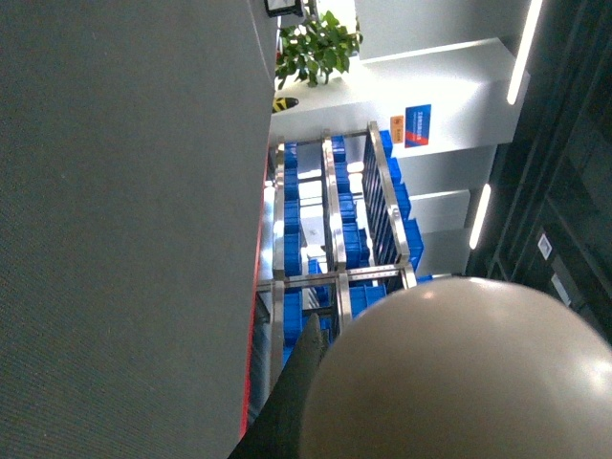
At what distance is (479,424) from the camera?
0.065 m

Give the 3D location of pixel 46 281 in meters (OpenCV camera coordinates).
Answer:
(-0.180, 0.029, 0.257)

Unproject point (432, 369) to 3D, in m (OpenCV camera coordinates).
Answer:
(0.022, 0.025, 0.072)

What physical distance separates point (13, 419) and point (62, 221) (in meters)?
0.131

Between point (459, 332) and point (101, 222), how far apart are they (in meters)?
0.323

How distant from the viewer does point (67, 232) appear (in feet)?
0.924

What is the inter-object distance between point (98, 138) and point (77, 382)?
0.201m

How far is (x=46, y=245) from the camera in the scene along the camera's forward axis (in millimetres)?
261

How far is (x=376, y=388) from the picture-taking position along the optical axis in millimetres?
74

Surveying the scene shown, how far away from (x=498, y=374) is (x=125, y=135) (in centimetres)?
40.0

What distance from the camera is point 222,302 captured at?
0.587m

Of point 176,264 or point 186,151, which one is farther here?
point 186,151

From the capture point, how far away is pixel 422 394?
7.0 cm

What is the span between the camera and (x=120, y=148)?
0.365 m

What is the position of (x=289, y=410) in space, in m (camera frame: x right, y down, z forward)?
(-0.006, 0.038, 0.084)

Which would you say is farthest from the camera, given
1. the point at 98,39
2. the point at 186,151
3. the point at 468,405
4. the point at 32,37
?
the point at 186,151

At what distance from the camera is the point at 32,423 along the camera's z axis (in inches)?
9.21

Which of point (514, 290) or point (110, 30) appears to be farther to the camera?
point (110, 30)

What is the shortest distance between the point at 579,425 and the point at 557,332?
0.017 m

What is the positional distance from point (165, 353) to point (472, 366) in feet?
1.268

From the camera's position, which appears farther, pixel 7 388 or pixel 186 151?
pixel 186 151

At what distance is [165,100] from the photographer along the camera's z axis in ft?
1.583

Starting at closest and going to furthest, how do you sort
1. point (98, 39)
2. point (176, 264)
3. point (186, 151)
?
point (98, 39) < point (176, 264) < point (186, 151)
